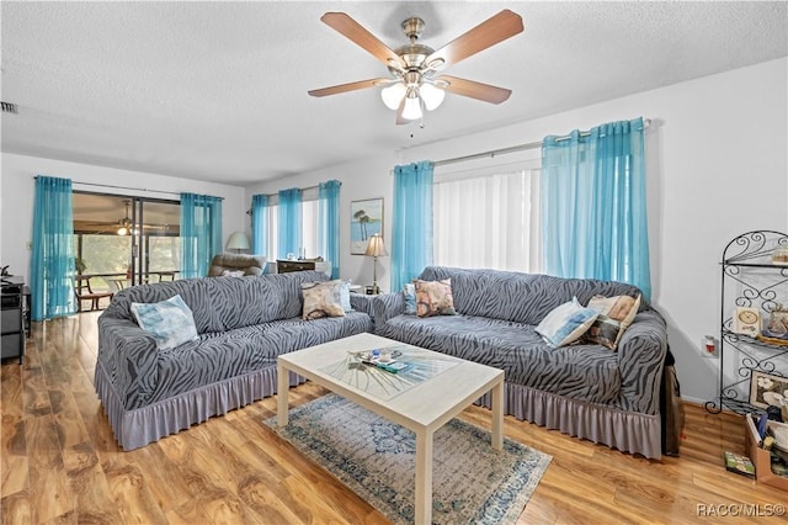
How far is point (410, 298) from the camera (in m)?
3.339
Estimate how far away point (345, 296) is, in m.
3.411
